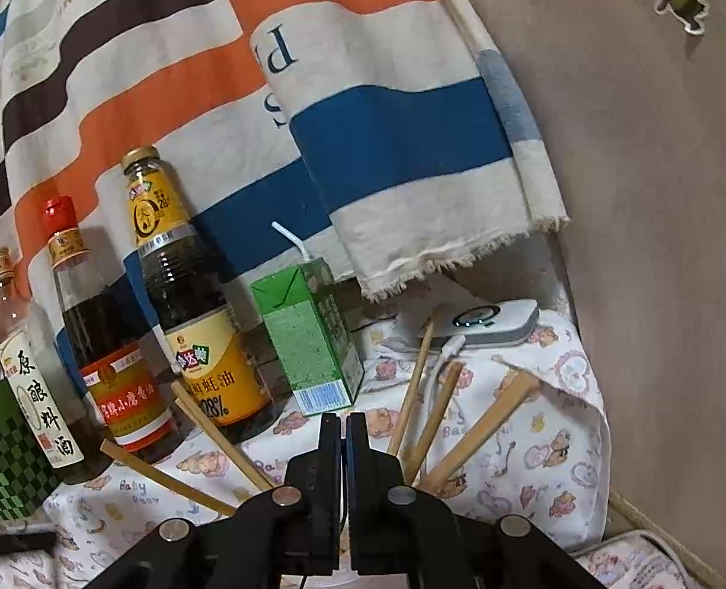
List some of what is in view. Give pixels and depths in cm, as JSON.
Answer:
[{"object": "green carton", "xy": [311, 339], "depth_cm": 24.6}]

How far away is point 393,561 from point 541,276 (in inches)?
10.73

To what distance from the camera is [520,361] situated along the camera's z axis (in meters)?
0.243

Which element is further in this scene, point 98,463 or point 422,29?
point 98,463

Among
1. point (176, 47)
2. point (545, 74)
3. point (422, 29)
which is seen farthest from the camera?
point (176, 47)

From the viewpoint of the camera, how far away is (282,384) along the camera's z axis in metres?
0.333

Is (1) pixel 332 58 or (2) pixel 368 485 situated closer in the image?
(2) pixel 368 485

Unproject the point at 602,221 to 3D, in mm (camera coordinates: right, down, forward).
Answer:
(150, -49, 190)

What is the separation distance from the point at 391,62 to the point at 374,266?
0.471 ft

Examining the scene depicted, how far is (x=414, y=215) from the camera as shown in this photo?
7.77 inches

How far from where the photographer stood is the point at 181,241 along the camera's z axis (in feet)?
0.789

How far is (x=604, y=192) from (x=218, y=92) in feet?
0.993

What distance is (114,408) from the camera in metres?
0.243

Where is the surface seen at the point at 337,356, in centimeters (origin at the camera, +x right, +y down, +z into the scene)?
(-1.8, 4.3, 25.4)

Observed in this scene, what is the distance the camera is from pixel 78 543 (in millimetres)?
217

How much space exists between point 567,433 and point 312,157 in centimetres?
30.2

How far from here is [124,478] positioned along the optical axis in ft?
0.771

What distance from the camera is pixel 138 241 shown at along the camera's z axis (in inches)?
9.25
